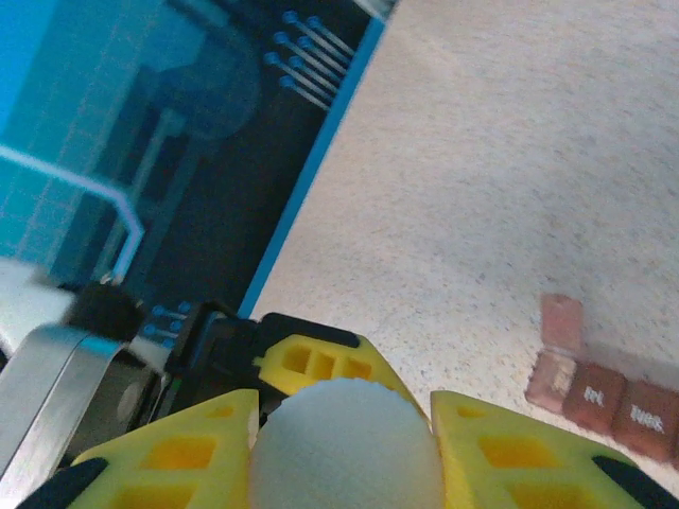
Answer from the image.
> what depth is the ribbed white cap at [345, 446] at
Answer in a sentence.
The ribbed white cap at [345, 446] sits 7.4 cm from the camera.
> If I'm looking through this camera, how far away is the surface at [135, 234]? Answer in a sentence.
The surface at [135, 234] has a depth from the camera of 65.5 cm.
> What's the length of the vector from the ribbed white cap at [345, 446] to the surface at [396, 331]? Answer in a sentence.
The actual distance between the ribbed white cap at [345, 446] and the surface at [396, 331] is close to 36.7 cm.
> what is distance of the containers at [610, 398] to the camera
Answer in a sentence.
The distance between the camera and the containers at [610, 398] comes out to 24.6 cm.
> please estimate depth for the surface at [249, 380]
Answer in a sentence.
From the lens, the surface at [249, 380] is about 16.0 cm away.
